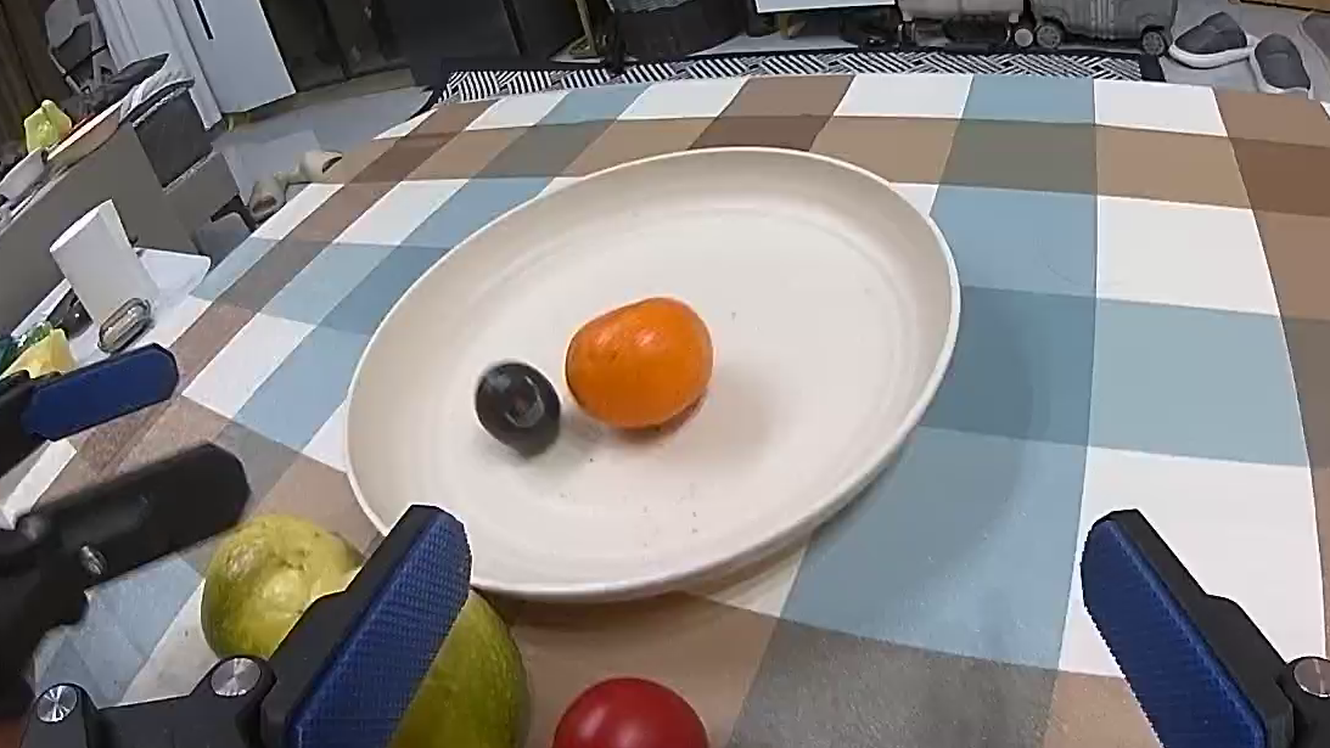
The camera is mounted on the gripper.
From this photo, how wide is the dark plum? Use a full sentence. The width across the dark plum works out to 0.030 meters.
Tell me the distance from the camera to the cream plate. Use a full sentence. In this image, the depth of the cream plate is roughly 0.265 meters.
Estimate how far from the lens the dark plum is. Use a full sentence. From the viewpoint of this photo, the dark plum is 0.205 meters away.
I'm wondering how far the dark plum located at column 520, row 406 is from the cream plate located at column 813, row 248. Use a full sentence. In the real scene, the cream plate and the dark plum are separated by 0.116 meters, point to point.
